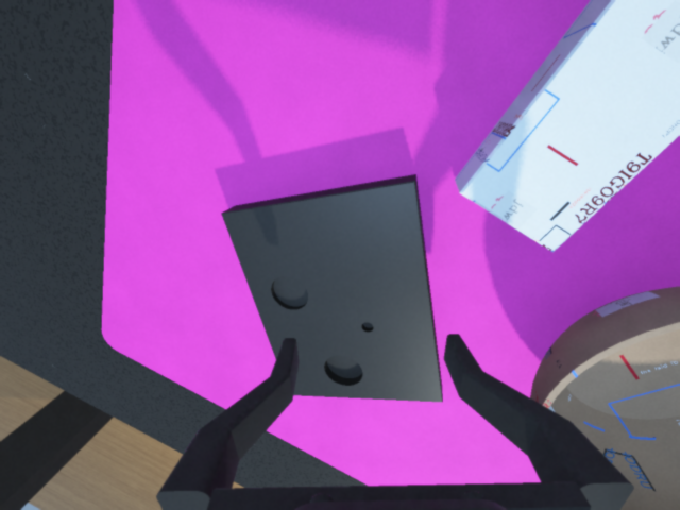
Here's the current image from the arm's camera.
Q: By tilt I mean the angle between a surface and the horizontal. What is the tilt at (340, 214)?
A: Around 0 deg
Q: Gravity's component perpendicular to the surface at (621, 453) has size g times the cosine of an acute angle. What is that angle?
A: Around 57 deg
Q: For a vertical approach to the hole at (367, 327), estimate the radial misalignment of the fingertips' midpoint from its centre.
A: Around 0.9 cm
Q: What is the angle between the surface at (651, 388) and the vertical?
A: Around 90 deg
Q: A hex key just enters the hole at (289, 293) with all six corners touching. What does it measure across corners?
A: Around 2.1 cm
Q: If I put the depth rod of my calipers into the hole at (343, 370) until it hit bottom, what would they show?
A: Around 0.5 cm
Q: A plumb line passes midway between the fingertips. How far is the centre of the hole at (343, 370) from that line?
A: Around 4.4 cm
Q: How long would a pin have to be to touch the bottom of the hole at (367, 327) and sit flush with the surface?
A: Around 0.3 cm
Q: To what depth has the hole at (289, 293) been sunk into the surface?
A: Around 0.3 cm
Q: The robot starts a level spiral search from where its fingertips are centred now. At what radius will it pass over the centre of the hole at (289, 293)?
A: Around 4.7 cm
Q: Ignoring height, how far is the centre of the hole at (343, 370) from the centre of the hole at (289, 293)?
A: Around 5.5 cm
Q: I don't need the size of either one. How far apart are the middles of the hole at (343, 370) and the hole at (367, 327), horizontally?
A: Around 3.5 cm
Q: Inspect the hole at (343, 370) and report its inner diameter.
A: Around 2.2 cm
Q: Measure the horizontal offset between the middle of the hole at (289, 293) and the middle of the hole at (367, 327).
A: Around 4.4 cm
